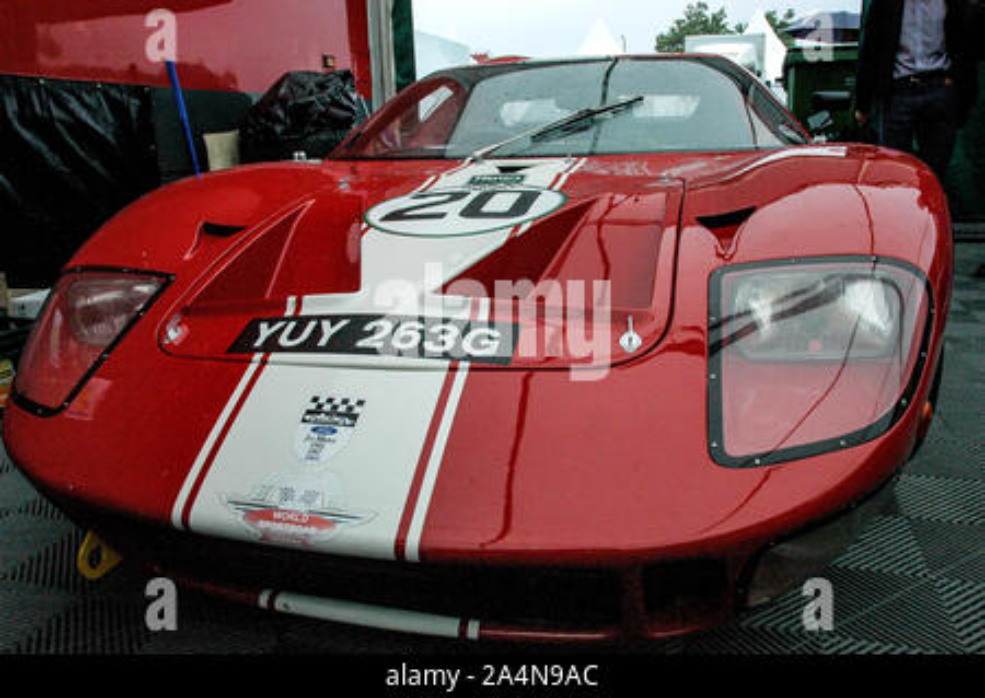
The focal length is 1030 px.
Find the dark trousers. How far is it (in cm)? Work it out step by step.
Position in the image: (922, 121)
Edges: (909, 82), (942, 180)
Size in the image = sqrt((942 - 909)^2 + (180 - 82)^2) = 103 px
Actual size ≈ 41.9 cm
Depth = focal length * actual size / size in the image = 1030 * 41.9 / 103 = 419.0 cm
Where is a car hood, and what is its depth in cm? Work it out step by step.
Position in the image: (452, 412)
Edges: (18, 412), (865, 248)
Size in the image = sqrt((865 - 18)^2 + (412 - 248)^2) = 863 px
Actual size ≈ 144.8 cm
Depth = focal length * actual size / size in the image = 1030 * 144.8 / 863 = 172.8 cm
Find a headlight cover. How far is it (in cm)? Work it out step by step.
Position in the image: (813, 355)
Edges: (710, 421), (926, 281)
Size in the image = sqrt((926 - 710)^2 + (421 - 281)^2) = 257 px
Actual size ≈ 43.0 cm
Depth = focal length * actual size / size in the image = 1030 * 43.0 / 257 = 172.3 cm
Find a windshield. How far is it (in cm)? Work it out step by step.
Position in the image: (565, 95)
Edges: (333, 156), (780, 108)
Size in the image = sqrt((780 - 333)^2 + (156 - 108)^2) = 450 px
Actual size ≈ 119.4 cm
Depth = focal length * actual size / size in the image = 1030 * 119.4 / 450 = 273.3 cm
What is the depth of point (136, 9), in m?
4.334
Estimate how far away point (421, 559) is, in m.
1.573
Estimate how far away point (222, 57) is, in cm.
500.9
